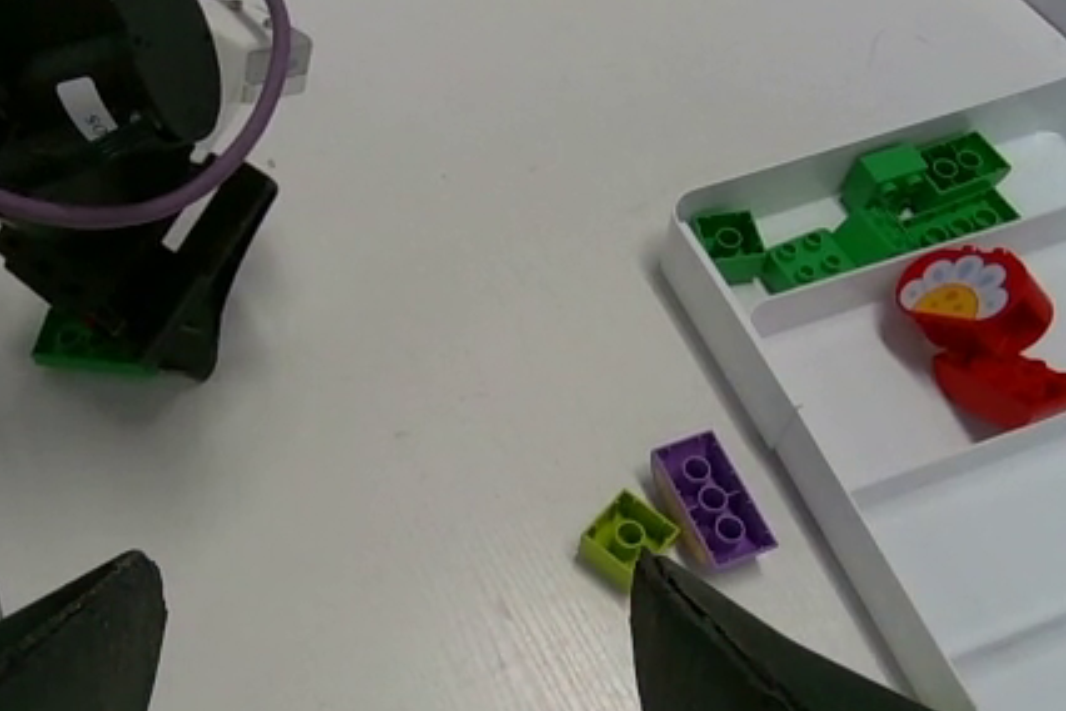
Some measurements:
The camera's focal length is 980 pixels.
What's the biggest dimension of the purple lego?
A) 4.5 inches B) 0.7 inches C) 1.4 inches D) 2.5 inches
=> D)
